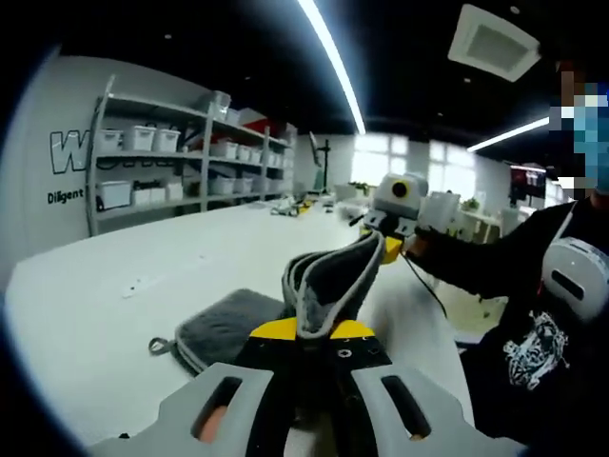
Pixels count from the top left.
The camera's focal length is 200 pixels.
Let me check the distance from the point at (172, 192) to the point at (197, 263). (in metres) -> 2.25 metres
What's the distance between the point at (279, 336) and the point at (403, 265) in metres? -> 0.59 metres
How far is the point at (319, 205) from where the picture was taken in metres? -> 1.58 metres
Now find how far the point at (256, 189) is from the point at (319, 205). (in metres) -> 2.63 metres
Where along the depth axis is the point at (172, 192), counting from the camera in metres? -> 2.13 metres
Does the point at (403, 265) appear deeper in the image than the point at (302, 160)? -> no
